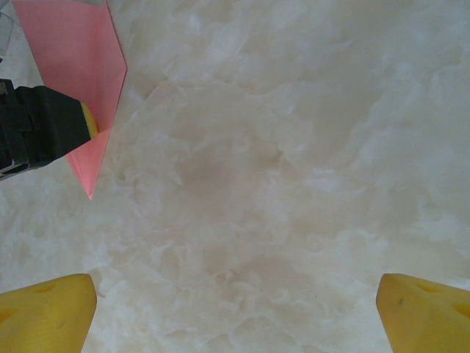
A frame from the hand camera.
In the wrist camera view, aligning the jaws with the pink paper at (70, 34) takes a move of 0.195 meters left and 0.079 meters up.
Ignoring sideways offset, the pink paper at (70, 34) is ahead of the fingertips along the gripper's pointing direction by 0.313 meters.
